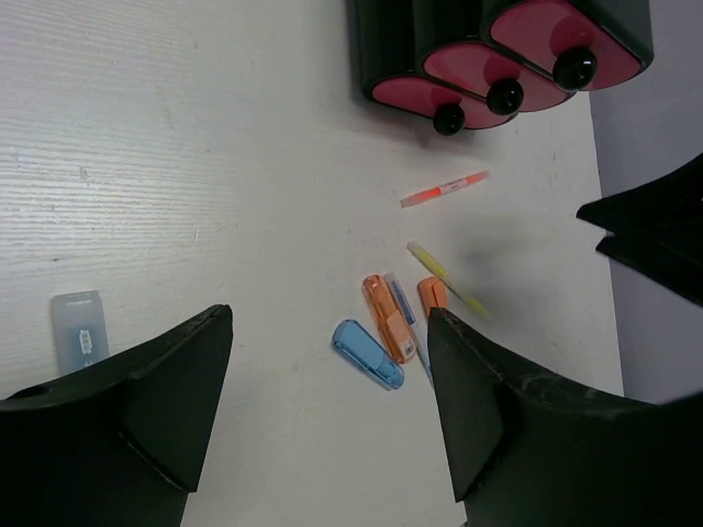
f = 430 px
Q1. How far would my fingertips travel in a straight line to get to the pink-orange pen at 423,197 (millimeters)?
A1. 308

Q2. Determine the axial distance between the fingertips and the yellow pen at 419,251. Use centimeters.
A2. 19.8

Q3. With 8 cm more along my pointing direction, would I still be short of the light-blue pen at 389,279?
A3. yes

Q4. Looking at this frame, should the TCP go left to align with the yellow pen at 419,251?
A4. no

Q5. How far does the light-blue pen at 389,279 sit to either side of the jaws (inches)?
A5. 1.8 to the right

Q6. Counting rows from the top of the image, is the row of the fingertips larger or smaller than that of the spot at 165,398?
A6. smaller

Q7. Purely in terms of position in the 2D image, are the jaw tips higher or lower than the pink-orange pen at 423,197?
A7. lower

